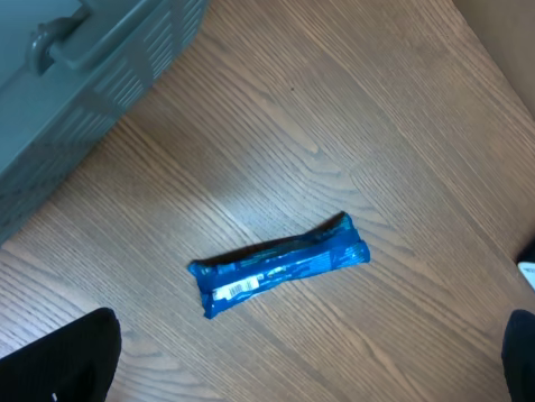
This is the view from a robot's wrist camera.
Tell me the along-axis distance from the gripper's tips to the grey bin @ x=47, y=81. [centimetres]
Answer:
9.8 cm along the approach axis.
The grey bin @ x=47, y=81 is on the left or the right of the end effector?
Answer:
I'd say left.
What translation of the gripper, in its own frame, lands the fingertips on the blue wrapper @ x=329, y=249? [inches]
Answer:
Shift 1.0 in right, 6.0 in down and 10.5 in forward.
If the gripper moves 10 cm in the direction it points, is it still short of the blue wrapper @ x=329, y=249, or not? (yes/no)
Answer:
yes
